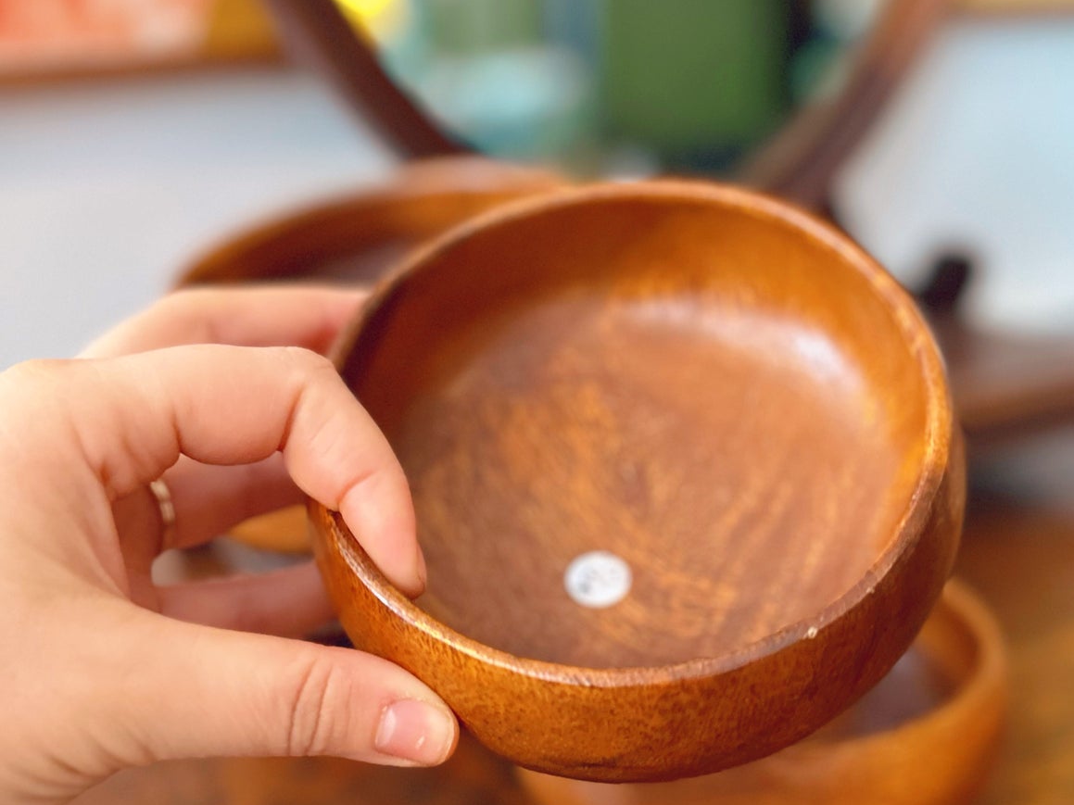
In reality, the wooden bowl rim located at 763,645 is 124 millimeters wide.
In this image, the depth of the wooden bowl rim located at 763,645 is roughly 343 millimeters.
